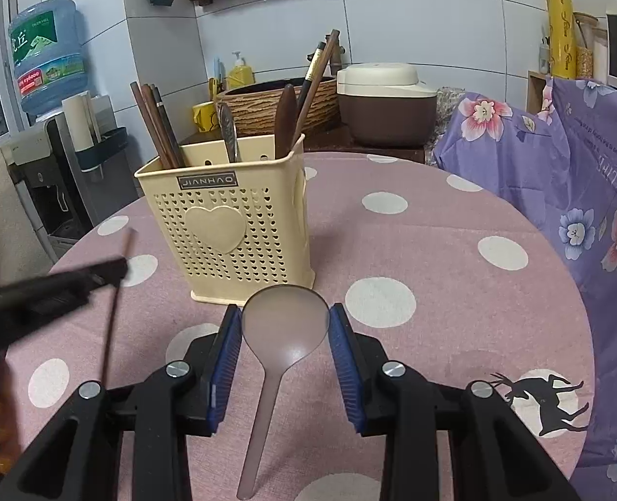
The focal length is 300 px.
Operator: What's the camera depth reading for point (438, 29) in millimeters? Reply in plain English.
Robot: Roughly 776 millimeters.
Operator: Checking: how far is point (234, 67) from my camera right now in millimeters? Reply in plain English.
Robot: 975 millimeters or so.
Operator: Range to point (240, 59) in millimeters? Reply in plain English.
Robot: Close to 963 millimeters.
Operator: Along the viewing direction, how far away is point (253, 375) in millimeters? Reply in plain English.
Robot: 242 millimeters.
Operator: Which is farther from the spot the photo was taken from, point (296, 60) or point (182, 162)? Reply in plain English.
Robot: I'd go with point (296, 60).
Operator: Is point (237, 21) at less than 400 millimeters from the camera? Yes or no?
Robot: No
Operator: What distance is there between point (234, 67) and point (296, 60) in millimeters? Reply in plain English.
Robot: 239 millimeters
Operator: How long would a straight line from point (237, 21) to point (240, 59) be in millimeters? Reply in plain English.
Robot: I'd say 170 millimeters.
